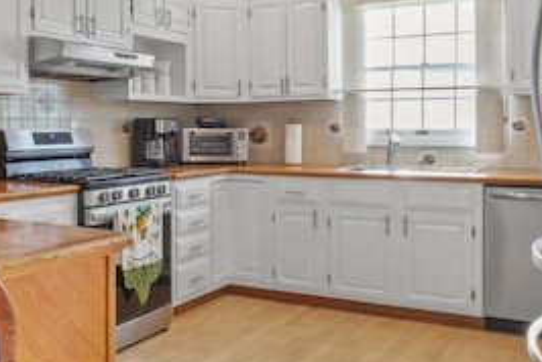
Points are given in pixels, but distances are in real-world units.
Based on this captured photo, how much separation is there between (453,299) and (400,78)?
1568 mm

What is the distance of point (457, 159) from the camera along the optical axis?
4766mm

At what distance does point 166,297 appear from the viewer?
382 centimetres

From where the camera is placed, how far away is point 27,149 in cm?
360

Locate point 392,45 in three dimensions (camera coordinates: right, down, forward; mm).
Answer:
(814, -950, 4939)

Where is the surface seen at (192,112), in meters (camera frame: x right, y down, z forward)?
(-0.63, -0.54, 5.32)

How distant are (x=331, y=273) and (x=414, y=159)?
1.02m

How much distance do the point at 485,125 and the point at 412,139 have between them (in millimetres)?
454

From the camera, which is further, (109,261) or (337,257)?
(337,257)

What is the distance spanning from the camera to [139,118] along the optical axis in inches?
183

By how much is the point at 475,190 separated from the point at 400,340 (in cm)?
94

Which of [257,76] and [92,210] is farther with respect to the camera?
[257,76]

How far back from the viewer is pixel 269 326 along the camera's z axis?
4.03 meters

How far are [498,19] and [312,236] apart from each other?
1.82 m

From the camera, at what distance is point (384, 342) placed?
3863 millimetres

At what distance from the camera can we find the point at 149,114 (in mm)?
4850

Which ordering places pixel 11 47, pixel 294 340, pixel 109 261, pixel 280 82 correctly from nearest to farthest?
pixel 109 261 < pixel 11 47 < pixel 294 340 < pixel 280 82

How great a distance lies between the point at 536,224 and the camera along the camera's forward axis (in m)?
4.00

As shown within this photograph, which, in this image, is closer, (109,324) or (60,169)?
(109,324)

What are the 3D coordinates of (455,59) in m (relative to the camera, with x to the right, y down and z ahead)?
(1.19, -0.81, 4.80)

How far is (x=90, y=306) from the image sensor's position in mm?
1736

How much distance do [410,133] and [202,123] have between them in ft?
4.75

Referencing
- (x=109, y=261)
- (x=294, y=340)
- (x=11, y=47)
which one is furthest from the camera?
(x=294, y=340)
